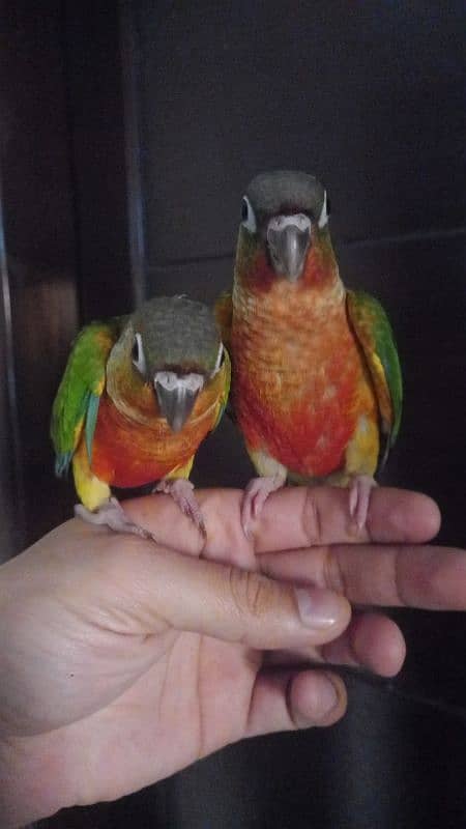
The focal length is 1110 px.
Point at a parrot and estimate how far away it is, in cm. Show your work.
Location: (306, 350)
Edges: (274, 170), (358, 524)
Size in pixels = sqrt((358 - 274)^2 + (524 - 170)^2) = 364 px
Physical size ≈ 11.0 cm
Distance = focal length * physical size / size in pixels = 1110 * 11.0 / 364 = 33.5 cm
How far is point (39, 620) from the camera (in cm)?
29.2
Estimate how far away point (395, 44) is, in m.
0.34
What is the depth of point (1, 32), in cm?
38.6
